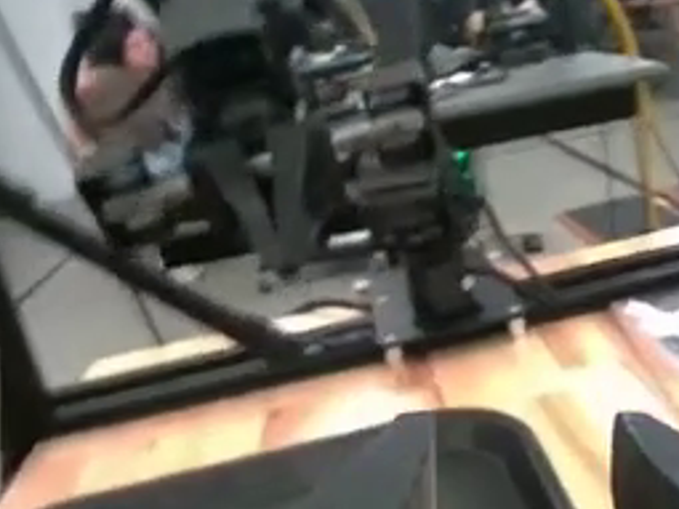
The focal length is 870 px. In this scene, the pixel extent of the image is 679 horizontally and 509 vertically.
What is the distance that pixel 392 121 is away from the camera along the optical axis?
65.6 centimetres

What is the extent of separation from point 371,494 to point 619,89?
115.5cm

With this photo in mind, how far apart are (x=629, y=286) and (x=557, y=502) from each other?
0.338m

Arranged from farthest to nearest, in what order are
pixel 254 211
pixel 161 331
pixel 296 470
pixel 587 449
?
pixel 161 331 → pixel 296 470 → pixel 587 449 → pixel 254 211

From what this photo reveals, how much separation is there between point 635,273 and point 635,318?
0.317ft

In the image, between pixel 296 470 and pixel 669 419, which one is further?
pixel 296 470

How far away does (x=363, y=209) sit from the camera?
2.310 ft

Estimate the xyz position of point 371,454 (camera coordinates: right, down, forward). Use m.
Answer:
(0.004, 0.021, 0.089)

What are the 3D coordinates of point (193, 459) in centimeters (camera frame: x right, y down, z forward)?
(-10.6, 15.3, 64.9)

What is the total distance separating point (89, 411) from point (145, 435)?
6.7 centimetres

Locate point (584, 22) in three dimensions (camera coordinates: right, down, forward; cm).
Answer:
(44.7, -42.1, 153.7)

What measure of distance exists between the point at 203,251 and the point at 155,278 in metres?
0.302

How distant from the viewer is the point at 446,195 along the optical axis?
0.697 meters

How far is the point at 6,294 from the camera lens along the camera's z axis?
2.371 ft

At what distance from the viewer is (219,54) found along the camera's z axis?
1.411 ft

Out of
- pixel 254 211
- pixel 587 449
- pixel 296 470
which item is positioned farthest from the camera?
pixel 296 470

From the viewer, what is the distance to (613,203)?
3.555 m

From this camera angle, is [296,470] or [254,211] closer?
[254,211]

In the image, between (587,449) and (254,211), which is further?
(587,449)

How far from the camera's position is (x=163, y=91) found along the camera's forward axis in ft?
1.478

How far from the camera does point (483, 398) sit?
62.1 cm

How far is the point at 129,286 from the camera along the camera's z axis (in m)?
0.759

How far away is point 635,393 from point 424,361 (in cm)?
19.3
